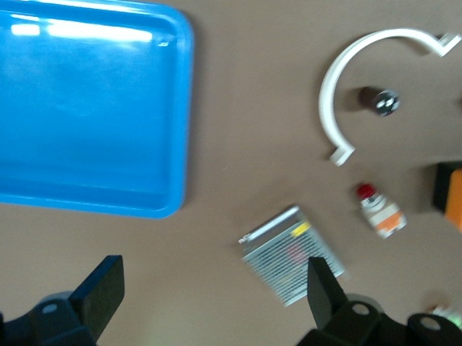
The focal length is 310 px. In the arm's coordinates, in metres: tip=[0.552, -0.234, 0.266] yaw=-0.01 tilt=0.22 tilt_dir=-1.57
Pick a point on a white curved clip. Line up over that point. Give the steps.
White curved clip: at (439, 47)
Where the gripper would land: (226, 143)
Gap right in the image ~ 0.245 m
Gap up in the image ~ 0.115 m
Image right, in the arm's axes = (cos(yaw), sin(yaw)) = (cos(-0.01), sin(-0.01)) = (1.000, -0.010)
Image up, in the arm's axes = (-sin(yaw), cos(yaw)) = (0.010, 1.000)
Move = gap right * image right + gap up * image up = 0.245 * (1.000, -0.010) + 0.115 * (0.010, 1.000) = (0.246, 0.113) m
New position = tip + move = (0.552, -0.234) + (0.246, 0.113) = (0.798, -0.121) m
Length of the move = sqrt(0.246**2 + 0.113**2) = 0.271 m
Lined up before moving (within 0.02 m)? 0.271 >= 0.02, so no
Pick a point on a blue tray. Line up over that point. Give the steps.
Blue tray: at (82, 85)
Where the gripper would land: (226, 143)
Gap right in the image ~ -0.179 m
Gap up in the image ~ 0.080 m
Image right, in the arm's axes = (cos(yaw), sin(yaw)) = (cos(-0.01), sin(-0.01)) = (1.000, -0.010)
Image up, in the arm's axes = (-sin(yaw), cos(yaw)) = (0.010, 1.000)
Move = gap right * image right + gap up * image up = -0.179 * (1.000, -0.010) + 0.080 * (0.010, 1.000) = (-0.178, 0.082) m
New position = tip + move = (0.552, -0.234) + (-0.178, 0.082) = (0.374, -0.152) m
Length of the move = sqrt((-0.178)**2 + 0.082**2) = 0.196 m
Lined up before moving (within 0.02 m)? 0.196 >= 0.02, so no
